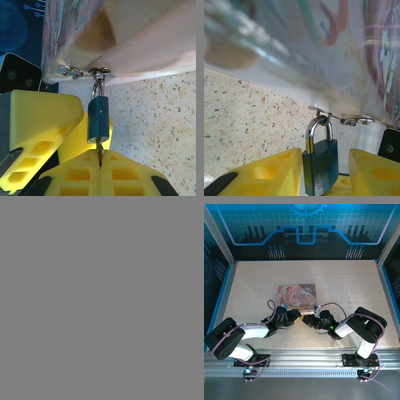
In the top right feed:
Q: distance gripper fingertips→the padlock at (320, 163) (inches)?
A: 0.2 in
